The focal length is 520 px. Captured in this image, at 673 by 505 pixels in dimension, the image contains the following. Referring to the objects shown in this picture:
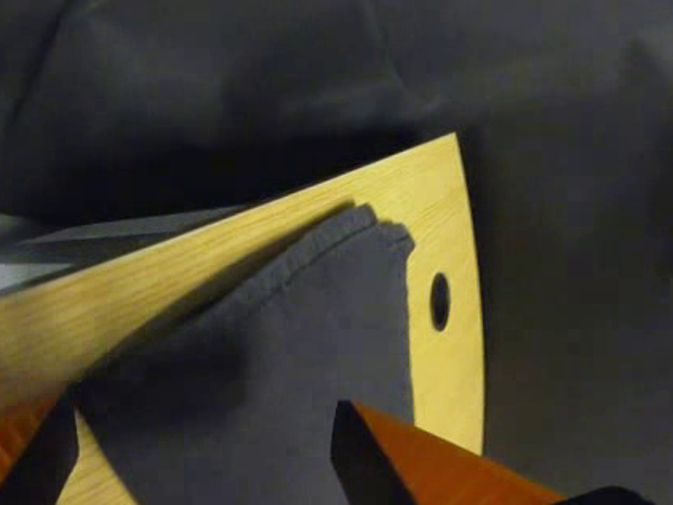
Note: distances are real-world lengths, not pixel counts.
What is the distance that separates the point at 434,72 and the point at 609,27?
0.192 meters

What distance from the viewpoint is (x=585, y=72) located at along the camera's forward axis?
42.6 cm

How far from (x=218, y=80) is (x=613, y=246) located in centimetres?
48.7

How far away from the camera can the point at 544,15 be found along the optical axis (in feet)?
1.323

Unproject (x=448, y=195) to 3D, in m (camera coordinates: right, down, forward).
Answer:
(0.116, -0.063, 0.514)

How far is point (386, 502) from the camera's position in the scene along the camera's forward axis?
0.113 m

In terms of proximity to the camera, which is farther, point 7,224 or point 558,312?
point 7,224

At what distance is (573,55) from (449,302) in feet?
0.973

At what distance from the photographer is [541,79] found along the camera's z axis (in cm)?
44.9

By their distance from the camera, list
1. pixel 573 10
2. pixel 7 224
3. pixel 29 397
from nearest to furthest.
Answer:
pixel 29 397 < pixel 573 10 < pixel 7 224

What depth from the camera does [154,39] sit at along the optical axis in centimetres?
50.1

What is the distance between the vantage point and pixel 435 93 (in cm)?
49.9

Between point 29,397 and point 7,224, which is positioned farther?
point 7,224

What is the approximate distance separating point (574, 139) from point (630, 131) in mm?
63

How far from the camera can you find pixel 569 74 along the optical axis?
0.434 metres

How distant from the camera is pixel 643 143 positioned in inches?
17.23

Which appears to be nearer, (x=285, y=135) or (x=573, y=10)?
(x=573, y=10)

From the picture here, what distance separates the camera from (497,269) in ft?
1.876

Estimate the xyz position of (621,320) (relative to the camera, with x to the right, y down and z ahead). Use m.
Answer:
(0.324, 0.092, 0.508)

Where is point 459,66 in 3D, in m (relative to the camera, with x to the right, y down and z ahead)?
(0.131, -0.201, 0.469)

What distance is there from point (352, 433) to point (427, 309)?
31.4cm

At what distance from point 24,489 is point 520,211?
53.3 centimetres

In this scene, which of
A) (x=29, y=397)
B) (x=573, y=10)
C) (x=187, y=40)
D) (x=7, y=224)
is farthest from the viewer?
(x=7, y=224)
